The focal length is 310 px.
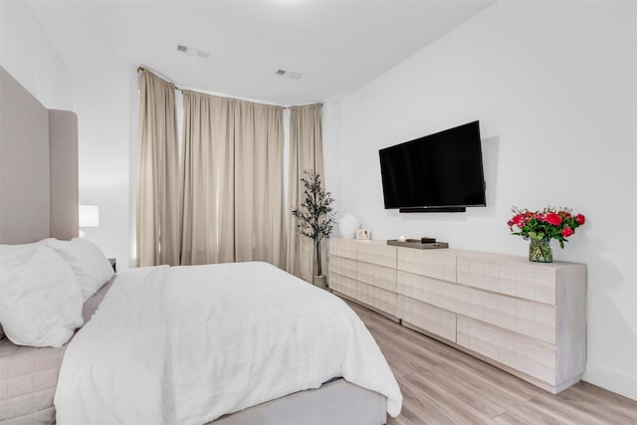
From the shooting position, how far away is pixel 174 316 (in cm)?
142

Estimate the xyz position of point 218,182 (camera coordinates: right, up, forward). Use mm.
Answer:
(-1415, 422, 4352)

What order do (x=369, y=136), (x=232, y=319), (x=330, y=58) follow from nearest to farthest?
1. (x=232, y=319)
2. (x=330, y=58)
3. (x=369, y=136)

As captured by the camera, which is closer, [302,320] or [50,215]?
[302,320]

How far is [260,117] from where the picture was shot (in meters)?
4.64

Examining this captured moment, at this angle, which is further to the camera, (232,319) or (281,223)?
(281,223)

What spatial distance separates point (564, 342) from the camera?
1.91 metres

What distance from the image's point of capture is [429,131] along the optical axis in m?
3.29

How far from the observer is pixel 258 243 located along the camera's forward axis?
178 inches

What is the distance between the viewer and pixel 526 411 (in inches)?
67.9

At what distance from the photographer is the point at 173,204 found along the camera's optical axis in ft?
12.8

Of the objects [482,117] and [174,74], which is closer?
[482,117]

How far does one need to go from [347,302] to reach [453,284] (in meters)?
1.69

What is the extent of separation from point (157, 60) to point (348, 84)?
2.33 meters

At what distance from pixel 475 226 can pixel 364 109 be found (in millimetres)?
2278

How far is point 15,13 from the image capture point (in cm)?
224

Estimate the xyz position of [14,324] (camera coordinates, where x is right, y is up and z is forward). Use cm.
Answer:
(-109, -40, 111)

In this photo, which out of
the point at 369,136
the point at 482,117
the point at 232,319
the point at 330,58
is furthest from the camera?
the point at 369,136

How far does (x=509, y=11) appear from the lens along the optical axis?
249 centimetres

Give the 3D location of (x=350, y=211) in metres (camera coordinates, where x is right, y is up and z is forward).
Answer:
(0.48, 0.01, 4.57)

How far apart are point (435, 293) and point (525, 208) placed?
3.23 feet

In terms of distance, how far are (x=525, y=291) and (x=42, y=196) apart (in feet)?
11.5

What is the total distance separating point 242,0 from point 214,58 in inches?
40.9
